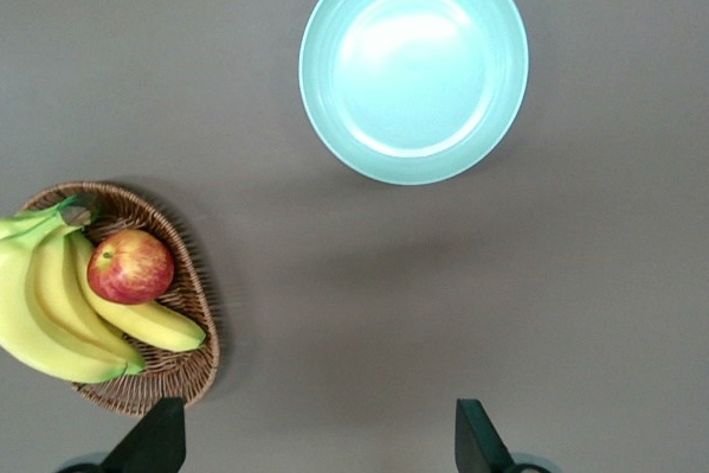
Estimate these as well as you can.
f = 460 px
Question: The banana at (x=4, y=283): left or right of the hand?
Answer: Left, as far as I can tell.

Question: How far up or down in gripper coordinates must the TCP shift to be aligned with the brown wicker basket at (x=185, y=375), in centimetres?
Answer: Move 13.3 centimeters down.

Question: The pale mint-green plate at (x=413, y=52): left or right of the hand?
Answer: Right, as far as I can tell.

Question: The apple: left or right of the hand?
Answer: Left, as far as I can tell.

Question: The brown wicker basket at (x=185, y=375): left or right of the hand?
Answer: Left, as far as I can tell.

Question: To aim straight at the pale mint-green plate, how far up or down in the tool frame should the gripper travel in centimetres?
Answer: It's 20.3 centimeters up.

